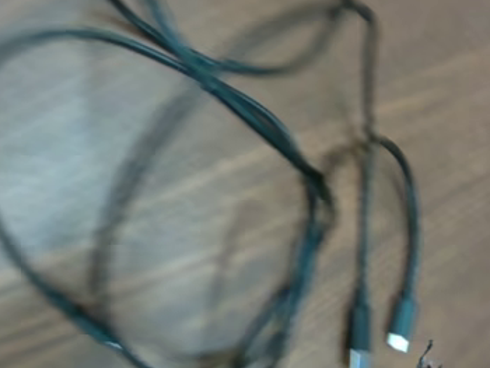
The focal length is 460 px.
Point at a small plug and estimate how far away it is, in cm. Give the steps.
Location: (403, 309)
Endpoints: (396, 348), (410, 293)
Apparent size = sqrt((410 - 396)**2 + (348 - 293)**2) = 57 px
Physical size ~ 3.4 cm
Depth = focal length * physical size / apparent size = 460 * 3.4 / 57 = 27.4 cm
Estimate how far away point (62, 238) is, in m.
0.22
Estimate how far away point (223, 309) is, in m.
0.24
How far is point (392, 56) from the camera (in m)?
0.28
